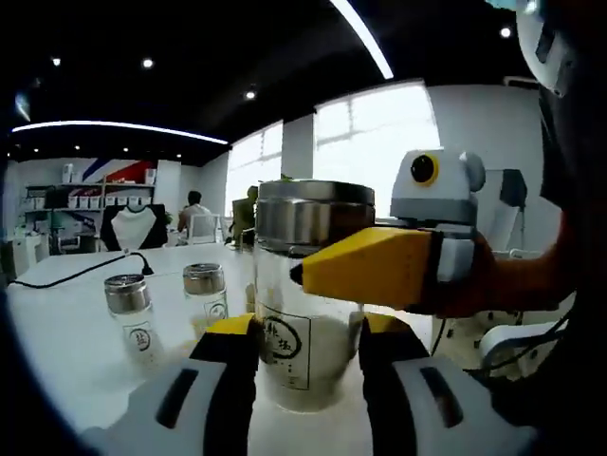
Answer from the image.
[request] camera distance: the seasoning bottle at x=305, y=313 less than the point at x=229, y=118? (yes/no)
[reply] yes
